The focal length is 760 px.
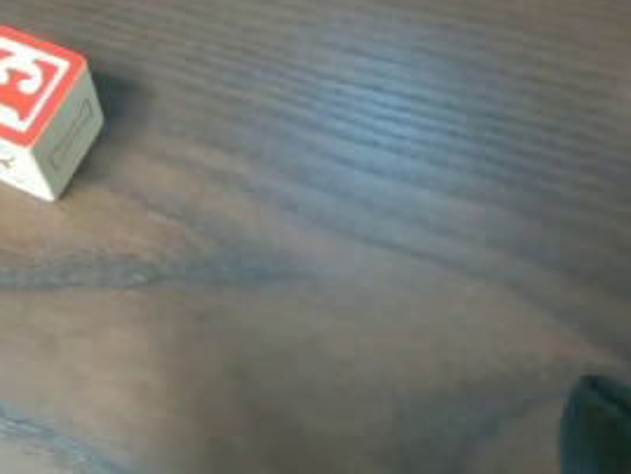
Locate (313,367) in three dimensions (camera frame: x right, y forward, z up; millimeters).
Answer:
(-1, 190, -31)

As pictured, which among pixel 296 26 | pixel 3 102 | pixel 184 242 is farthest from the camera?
pixel 296 26

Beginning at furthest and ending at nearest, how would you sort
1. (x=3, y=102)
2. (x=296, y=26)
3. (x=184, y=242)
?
(x=296, y=26)
(x=184, y=242)
(x=3, y=102)

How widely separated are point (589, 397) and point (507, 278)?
0.351 ft

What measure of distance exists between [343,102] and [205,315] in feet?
0.240

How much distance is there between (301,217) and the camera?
0.205 metres

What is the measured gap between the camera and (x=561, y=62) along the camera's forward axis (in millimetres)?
230

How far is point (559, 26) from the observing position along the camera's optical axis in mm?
235

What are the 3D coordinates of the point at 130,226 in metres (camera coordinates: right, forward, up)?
(-0.049, 0.199, 0.003)

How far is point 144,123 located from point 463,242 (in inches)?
3.62

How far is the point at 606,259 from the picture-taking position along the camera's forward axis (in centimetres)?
20.7

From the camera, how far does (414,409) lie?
0.618 feet

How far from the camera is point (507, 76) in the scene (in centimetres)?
22.7

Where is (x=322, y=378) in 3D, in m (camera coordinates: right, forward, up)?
(0.001, 0.189, -0.033)

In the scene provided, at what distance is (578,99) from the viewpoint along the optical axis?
0.225m

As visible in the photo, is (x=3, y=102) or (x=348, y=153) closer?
(x=3, y=102)

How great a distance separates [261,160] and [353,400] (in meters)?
0.067

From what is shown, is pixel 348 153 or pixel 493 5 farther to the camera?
pixel 493 5

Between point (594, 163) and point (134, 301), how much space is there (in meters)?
0.127

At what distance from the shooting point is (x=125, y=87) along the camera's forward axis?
21.6 cm

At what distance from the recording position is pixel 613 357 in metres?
0.197
